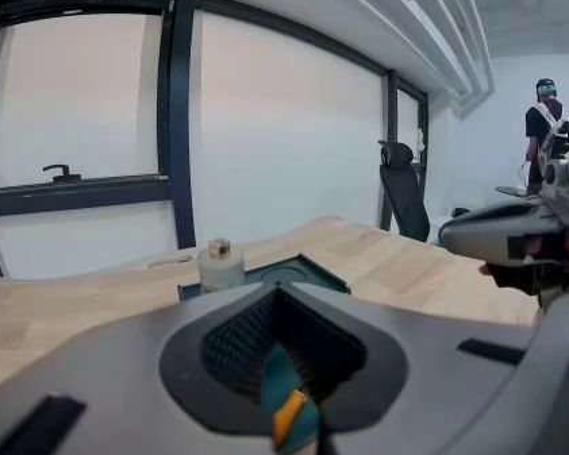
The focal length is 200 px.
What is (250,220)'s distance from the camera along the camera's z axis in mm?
1035

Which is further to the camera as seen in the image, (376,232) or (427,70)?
(427,70)

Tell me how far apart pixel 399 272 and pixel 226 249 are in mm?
423

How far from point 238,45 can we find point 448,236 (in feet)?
3.500

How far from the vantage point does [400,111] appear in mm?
1638

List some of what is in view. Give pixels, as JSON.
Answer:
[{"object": "orange handle", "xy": [288, 415]}, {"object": "person", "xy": [549, 131]}]

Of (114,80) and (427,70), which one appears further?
(427,70)

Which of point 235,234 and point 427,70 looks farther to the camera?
point 427,70

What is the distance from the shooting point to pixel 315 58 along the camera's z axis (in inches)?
37.46

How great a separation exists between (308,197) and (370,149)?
74.6 cm

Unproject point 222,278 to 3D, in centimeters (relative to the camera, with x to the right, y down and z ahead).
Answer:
(-7.9, 6.8, 26.1)

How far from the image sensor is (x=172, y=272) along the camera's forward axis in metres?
0.463

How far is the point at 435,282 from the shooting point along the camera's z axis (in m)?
0.419

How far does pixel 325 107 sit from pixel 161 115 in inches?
36.69

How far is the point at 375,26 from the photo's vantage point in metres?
0.762

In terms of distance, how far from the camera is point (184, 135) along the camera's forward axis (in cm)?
65.5

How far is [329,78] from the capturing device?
1054 mm

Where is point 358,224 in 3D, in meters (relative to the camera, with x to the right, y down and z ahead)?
(0.292, -0.005, 0.791)
